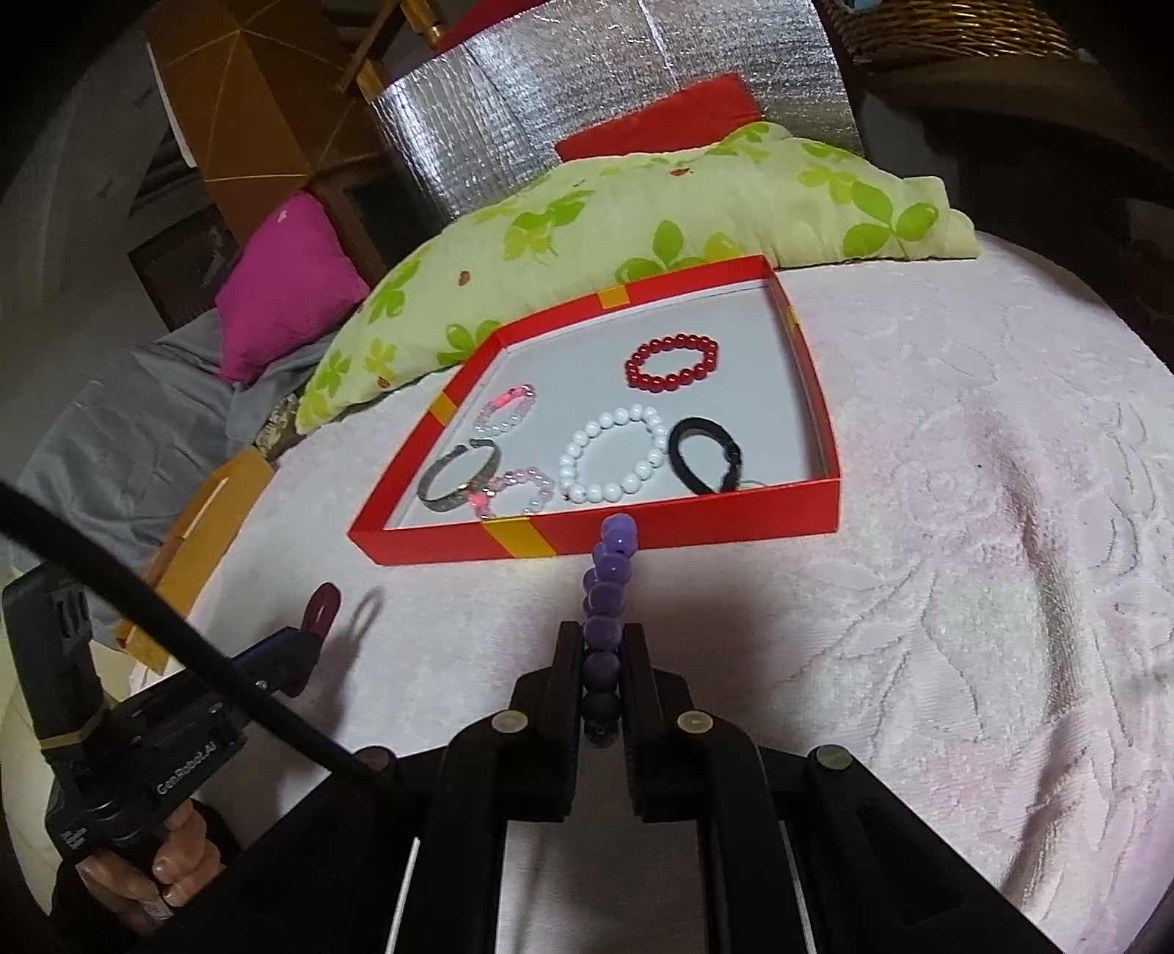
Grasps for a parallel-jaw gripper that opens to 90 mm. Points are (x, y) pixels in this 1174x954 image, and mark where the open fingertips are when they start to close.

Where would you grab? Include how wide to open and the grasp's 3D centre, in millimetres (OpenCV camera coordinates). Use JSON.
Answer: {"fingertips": [[612, 385], [734, 347]], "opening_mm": 84, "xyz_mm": [50, -97, 278]}

